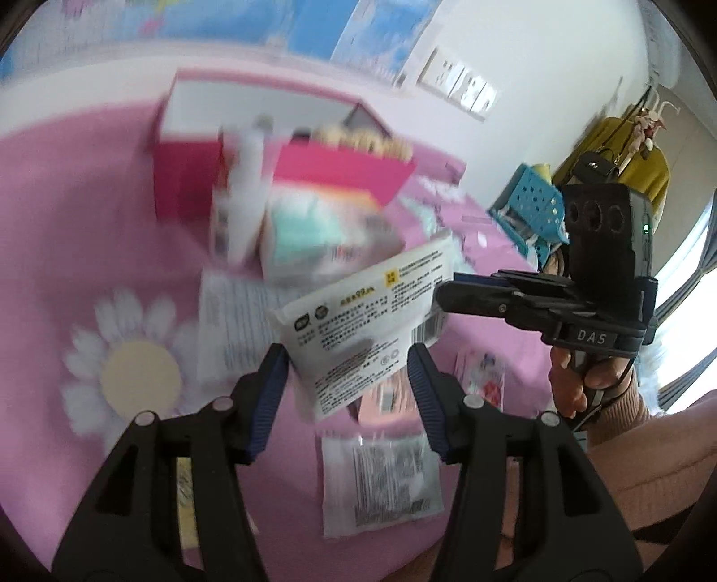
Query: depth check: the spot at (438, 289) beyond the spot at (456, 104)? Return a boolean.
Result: False
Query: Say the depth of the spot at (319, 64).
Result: I'd say 323mm.
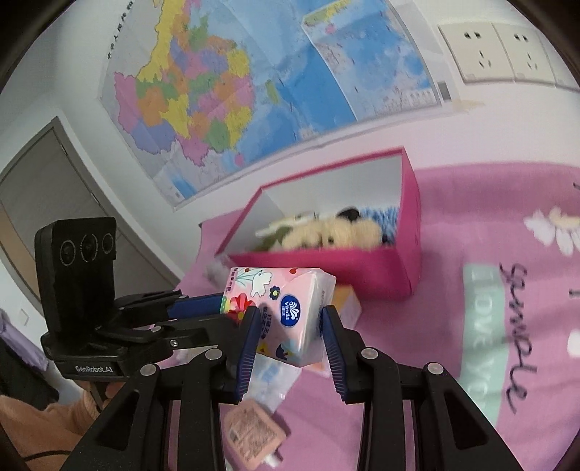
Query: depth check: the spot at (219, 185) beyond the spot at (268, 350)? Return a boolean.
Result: True
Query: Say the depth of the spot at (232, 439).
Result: I'd say 182mm.
